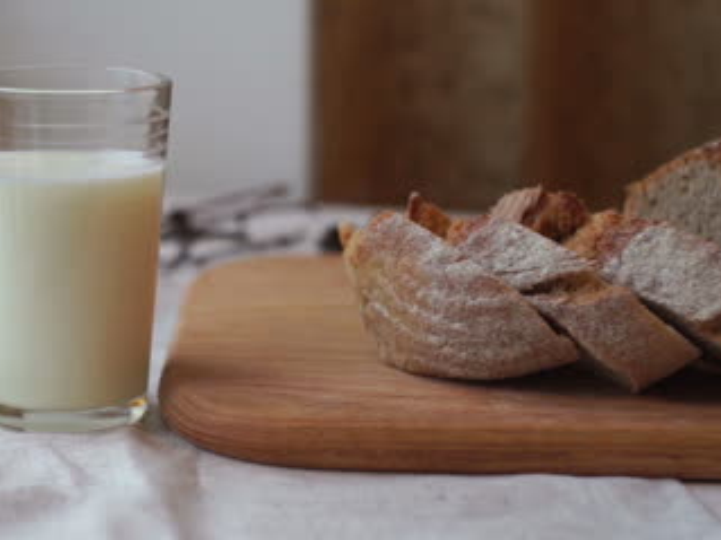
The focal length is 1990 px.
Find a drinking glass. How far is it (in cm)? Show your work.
Pixel: (64, 238)
Opposite edges: (64, 66), (64, 428)
Span in the image = 428 - 66 = 362 px
Actual span ≈ 12.6 cm
Depth = focal length × actual span / span in the image = 1990 × 12.6 / 362 = 69.3 cm
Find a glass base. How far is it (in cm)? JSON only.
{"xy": [64, 416], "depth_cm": 69.9}
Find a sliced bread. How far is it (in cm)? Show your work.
Pixel: (577, 301)
Opposite edges: (417, 197), (674, 371)
Span in the image = √((674 - 417)² + (371 - 197)²) = 310 px
Actual span ≈ 10.8 cm
Depth = focal length × actual span / span in the image = 1990 × 10.8 / 310 = 69.3 cm
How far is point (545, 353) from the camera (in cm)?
69.9
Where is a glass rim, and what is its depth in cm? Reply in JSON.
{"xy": [28, 91], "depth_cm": 67.9}
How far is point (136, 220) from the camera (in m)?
0.697
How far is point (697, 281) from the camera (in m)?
0.691
